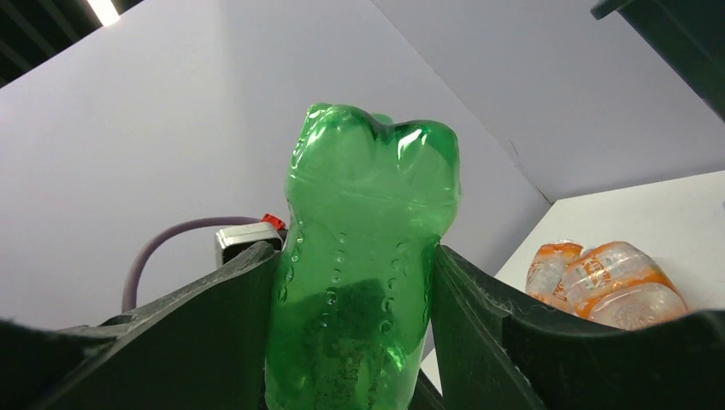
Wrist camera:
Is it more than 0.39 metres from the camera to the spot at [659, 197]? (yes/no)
yes

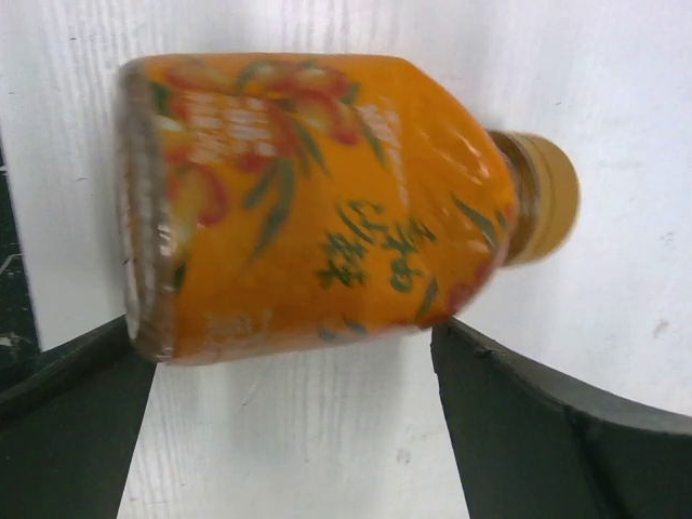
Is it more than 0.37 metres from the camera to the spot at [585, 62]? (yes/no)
no

